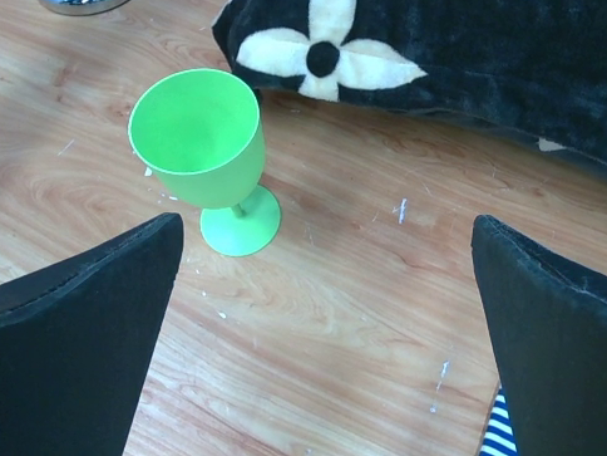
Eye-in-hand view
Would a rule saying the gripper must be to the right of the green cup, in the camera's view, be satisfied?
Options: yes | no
yes
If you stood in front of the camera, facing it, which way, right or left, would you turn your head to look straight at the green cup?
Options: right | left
right
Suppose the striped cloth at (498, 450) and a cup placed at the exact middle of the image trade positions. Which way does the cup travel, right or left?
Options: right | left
right
